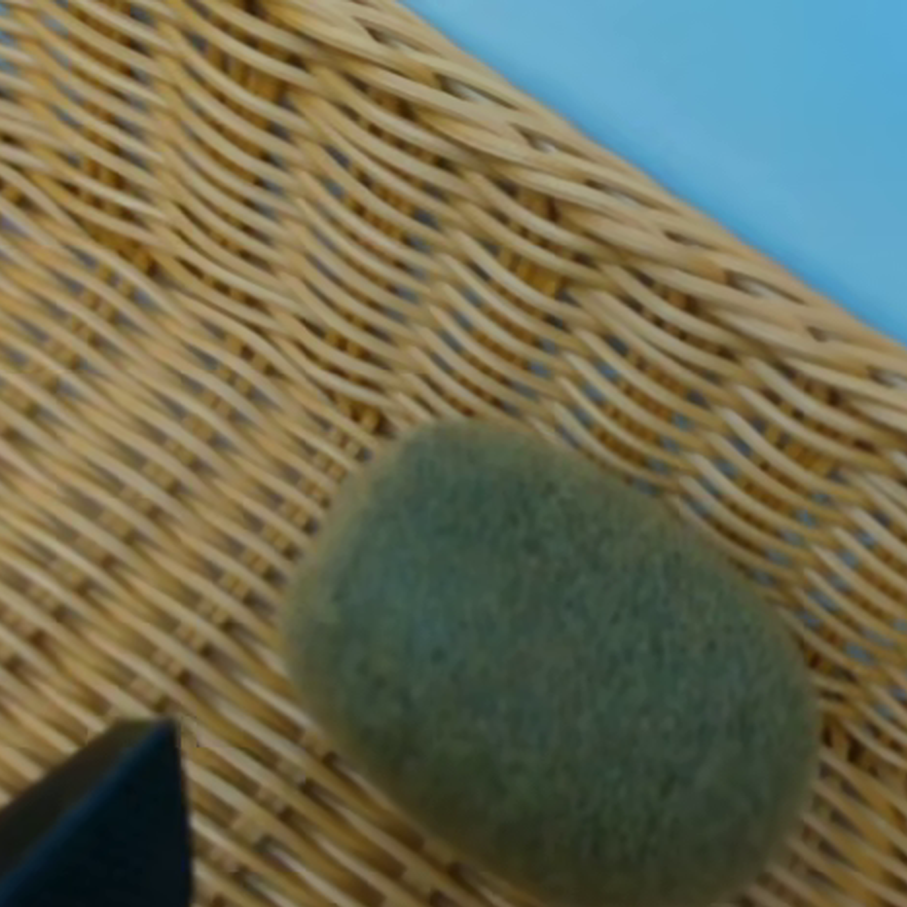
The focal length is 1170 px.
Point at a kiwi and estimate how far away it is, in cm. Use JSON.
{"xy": [555, 662], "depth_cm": 14.9}
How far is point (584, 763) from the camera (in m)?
0.147
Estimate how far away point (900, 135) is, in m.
0.159
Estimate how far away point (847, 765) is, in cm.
20.1
